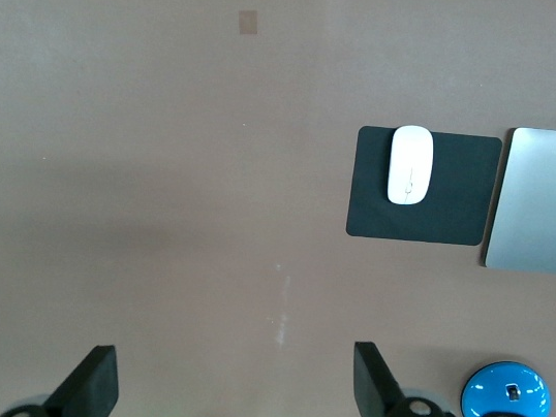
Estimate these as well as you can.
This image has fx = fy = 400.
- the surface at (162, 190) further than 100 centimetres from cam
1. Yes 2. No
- 2.
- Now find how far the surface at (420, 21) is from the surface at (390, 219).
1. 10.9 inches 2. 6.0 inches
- 1.
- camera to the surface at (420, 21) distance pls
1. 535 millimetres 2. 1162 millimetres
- 1.
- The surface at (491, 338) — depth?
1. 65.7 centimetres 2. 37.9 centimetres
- 1.
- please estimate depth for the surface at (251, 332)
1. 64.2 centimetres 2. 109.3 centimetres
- 1.
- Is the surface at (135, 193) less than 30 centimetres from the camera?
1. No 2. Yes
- 1.
